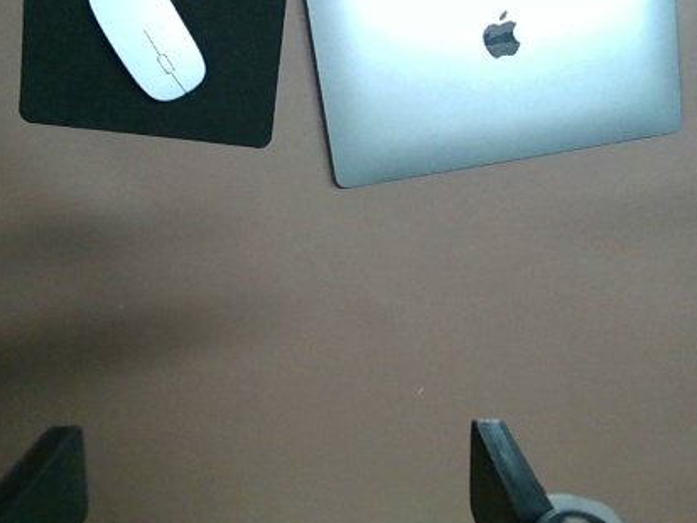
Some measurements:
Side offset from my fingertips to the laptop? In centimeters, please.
right: 15.1
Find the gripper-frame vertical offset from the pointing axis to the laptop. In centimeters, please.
up: 16.0
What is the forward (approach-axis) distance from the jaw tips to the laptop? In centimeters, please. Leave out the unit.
38.6
